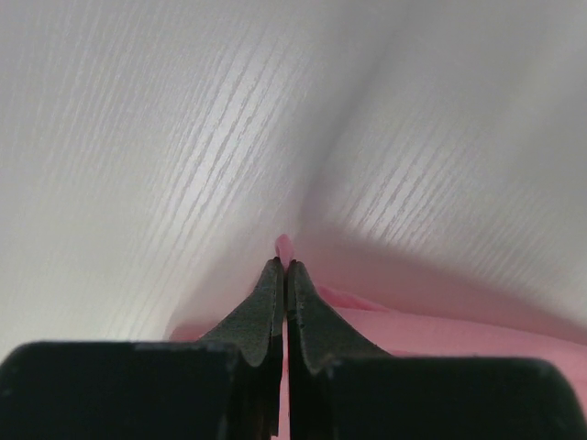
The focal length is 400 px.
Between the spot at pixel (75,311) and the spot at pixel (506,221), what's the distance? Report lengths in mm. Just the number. 211
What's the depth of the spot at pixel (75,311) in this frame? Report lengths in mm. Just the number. 202
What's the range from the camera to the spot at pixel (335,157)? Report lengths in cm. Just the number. 16.3
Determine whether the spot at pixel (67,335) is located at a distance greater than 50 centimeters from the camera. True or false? false
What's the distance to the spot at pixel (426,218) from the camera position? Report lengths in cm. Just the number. 17.0
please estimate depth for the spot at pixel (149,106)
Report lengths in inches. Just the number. 6.3
